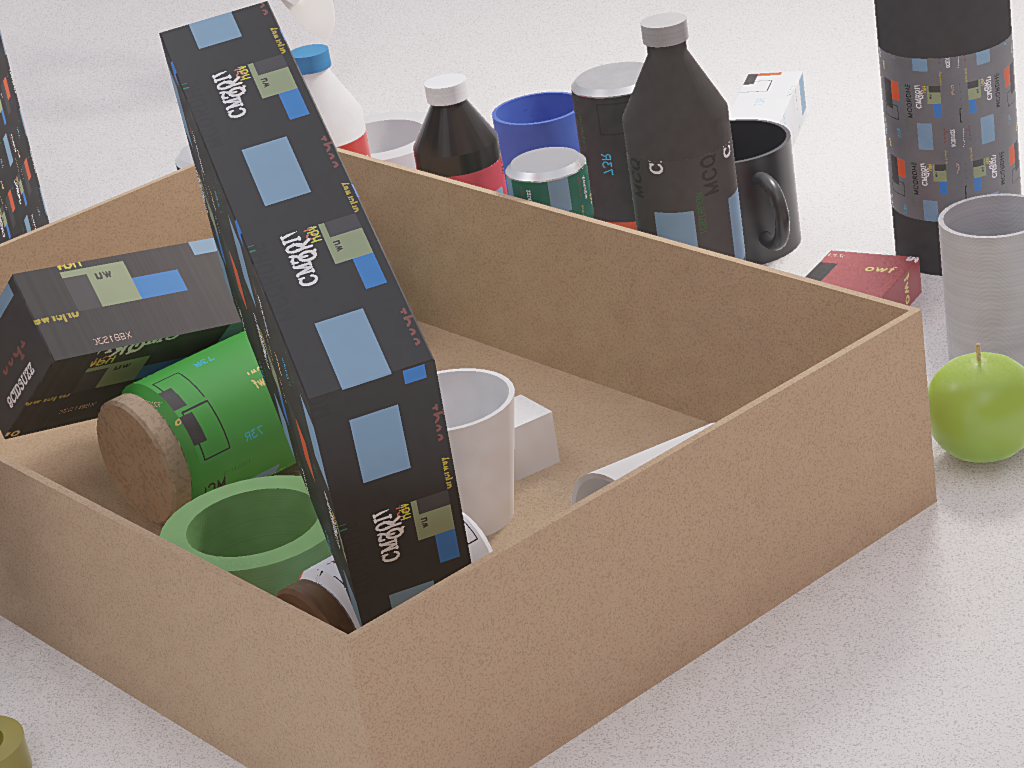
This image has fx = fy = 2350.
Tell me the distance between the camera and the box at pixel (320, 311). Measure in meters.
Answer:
1.08 metres
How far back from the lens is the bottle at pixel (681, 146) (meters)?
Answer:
1.51 metres
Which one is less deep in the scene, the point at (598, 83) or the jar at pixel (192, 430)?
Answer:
The jar at pixel (192, 430)
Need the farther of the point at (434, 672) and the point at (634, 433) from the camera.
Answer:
The point at (634, 433)
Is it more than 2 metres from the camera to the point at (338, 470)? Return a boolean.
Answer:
False
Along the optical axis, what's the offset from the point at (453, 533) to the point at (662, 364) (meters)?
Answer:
0.32 metres
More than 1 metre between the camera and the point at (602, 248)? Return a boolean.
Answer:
True
